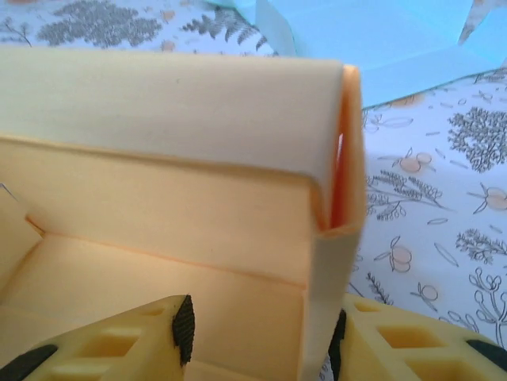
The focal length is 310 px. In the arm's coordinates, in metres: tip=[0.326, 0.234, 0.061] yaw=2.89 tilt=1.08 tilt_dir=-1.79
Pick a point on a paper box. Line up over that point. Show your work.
Paper box: at (243, 142)
Where the gripper would land: (265, 340)
Gap right in the image ~ -0.001 m
Gap up in the image ~ 0.024 m
Image right, in the arm's axes = (cos(yaw), sin(yaw)) = (cos(2.89), sin(2.89)) = (-0.969, 0.249)
Image up, in the arm's axes = (-sin(yaw), cos(yaw)) = (-0.249, -0.969)
Move = gap right * image right + gap up * image up = -0.001 * (-0.969, 0.249) + 0.024 * (-0.249, -0.969) = (-0.005, -0.024) m
Goal = tip + move = (0.326, 0.234) + (-0.005, -0.024) = (0.321, 0.210) m
Distance to move = sqrt((-0.005)**2 + (-0.024)**2) = 0.025 m
Lined up already (within 0.02 m)? 0.025 >= 0.02, so no
